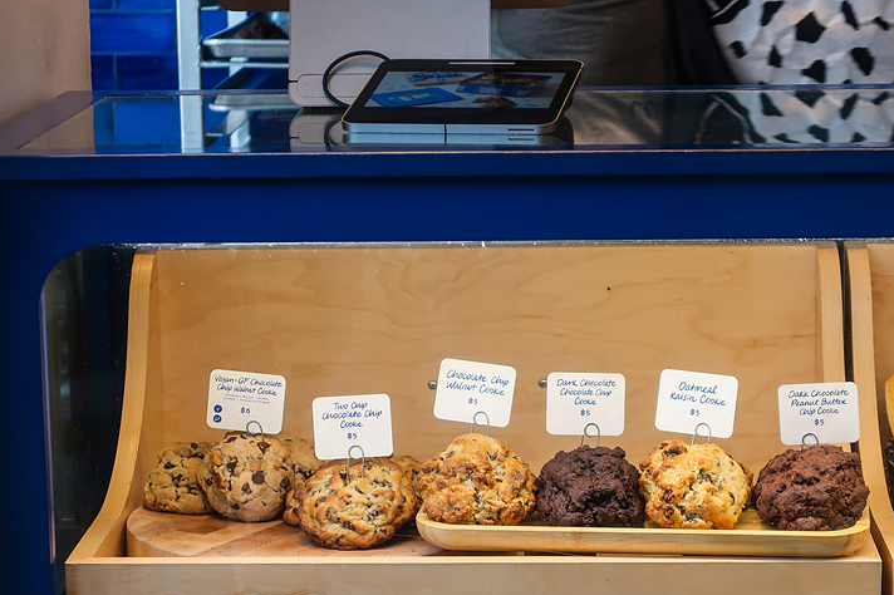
- object width the chocolate chip cookie at (355, 503): 0.10 m
- the dark chocolate cookie at (811, 490) real width: 0.09 m
- more distant of the chocolate chip cookie at (355, 503) / the metal baking tray at (249, 47): The metal baking tray
